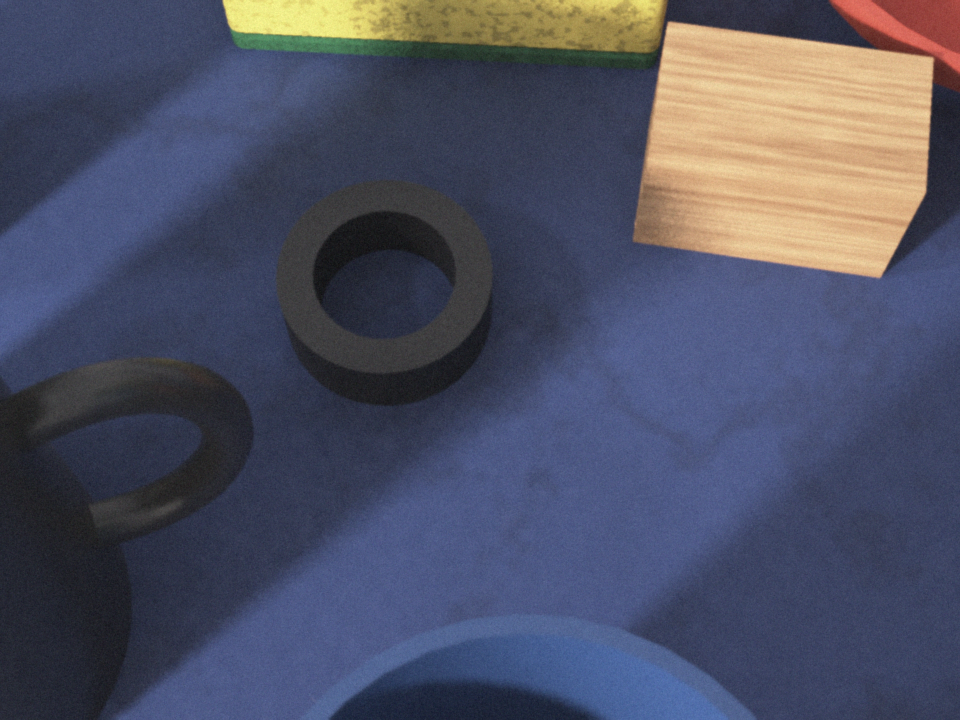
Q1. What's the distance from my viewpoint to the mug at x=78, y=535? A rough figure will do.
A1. 284 mm

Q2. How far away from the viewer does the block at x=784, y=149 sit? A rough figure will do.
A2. 325 mm

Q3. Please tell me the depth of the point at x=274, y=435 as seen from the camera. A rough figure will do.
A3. 342 mm

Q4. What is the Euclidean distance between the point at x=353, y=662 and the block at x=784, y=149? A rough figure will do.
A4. 143 mm

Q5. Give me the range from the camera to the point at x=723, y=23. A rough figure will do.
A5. 386 mm

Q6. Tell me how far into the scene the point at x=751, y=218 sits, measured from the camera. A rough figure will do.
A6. 342 mm

